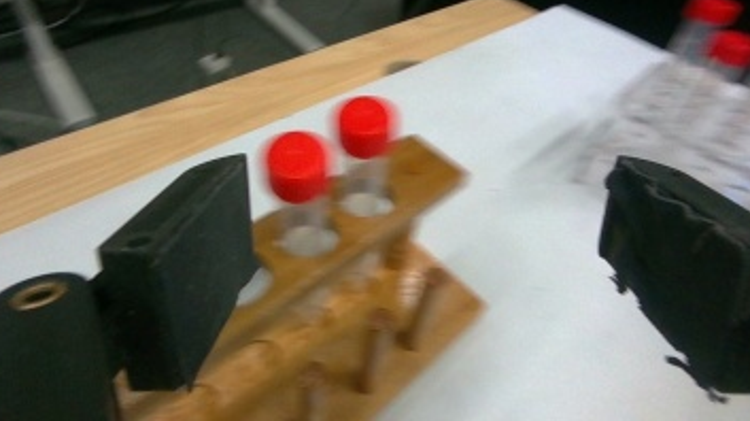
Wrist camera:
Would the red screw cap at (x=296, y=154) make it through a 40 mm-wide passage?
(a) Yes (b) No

(a) Yes

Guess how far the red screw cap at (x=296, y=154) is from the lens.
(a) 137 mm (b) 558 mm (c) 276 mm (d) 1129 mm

(a) 137 mm

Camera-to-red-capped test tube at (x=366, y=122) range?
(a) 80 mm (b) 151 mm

(b) 151 mm

